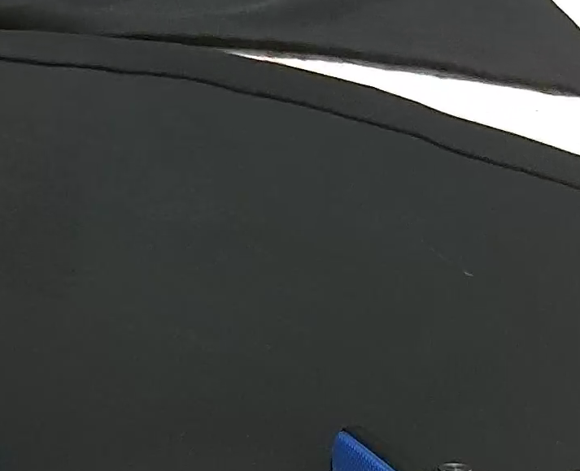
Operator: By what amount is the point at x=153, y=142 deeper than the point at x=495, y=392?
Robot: 44 mm, approximately.
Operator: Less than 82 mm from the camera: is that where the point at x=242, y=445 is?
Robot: No
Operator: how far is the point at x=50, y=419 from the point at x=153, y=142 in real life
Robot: Approximately 113 mm.
